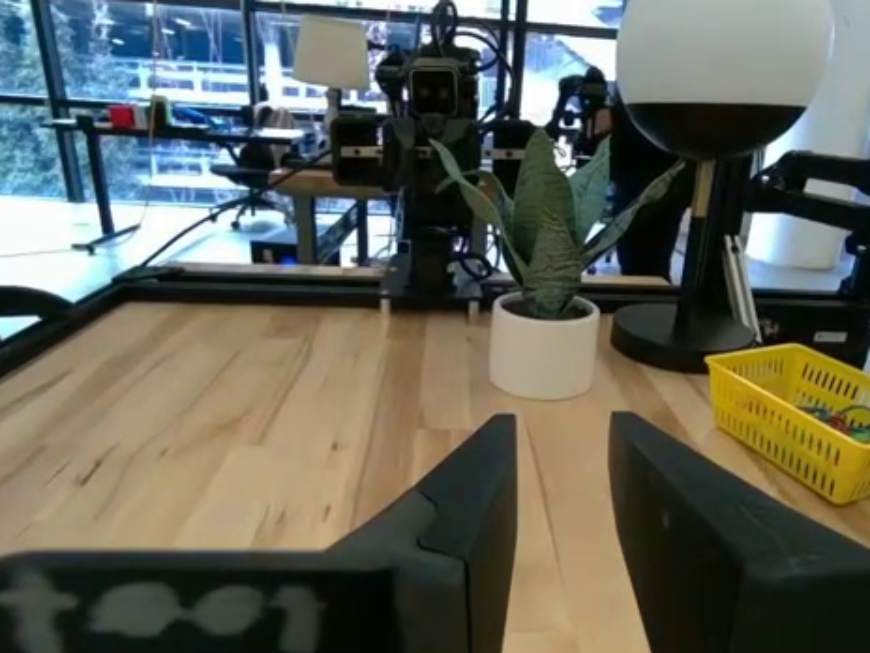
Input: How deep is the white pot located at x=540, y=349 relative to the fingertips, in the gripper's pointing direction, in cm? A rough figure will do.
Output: The white pot located at x=540, y=349: 40 cm.
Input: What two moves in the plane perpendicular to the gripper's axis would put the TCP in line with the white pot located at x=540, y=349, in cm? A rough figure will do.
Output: Shift 1 cm to the right and 14 cm down.
